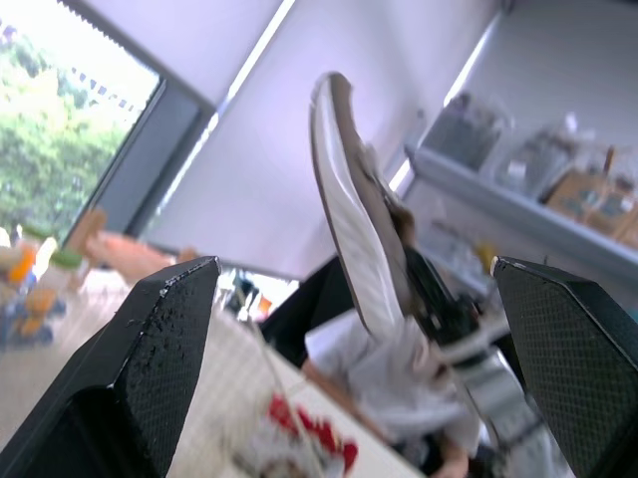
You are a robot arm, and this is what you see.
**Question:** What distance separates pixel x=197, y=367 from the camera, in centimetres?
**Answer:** 8.6 cm

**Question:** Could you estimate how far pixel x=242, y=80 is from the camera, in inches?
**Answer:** 44.9 in

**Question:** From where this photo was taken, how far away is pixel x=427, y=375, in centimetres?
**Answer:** 97.9 cm

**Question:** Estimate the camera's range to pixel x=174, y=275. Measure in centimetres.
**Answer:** 8.0 cm

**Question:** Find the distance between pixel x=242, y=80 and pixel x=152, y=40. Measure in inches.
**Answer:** 11.2 in

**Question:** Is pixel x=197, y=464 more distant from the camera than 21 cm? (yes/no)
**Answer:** yes

